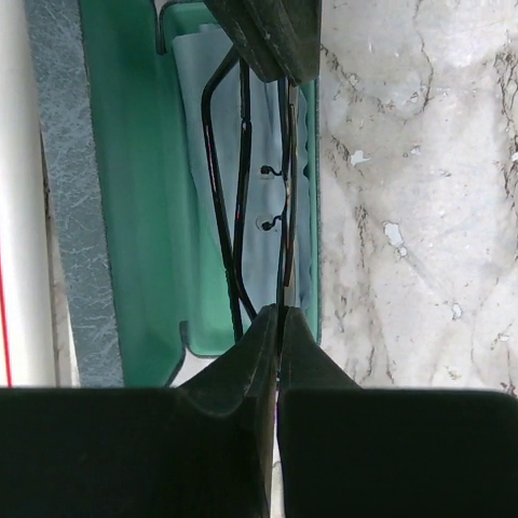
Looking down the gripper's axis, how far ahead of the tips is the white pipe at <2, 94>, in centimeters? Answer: 8.4 cm
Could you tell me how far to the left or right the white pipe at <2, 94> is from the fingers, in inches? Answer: 4.6 in to the left
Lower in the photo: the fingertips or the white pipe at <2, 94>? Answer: the fingertips
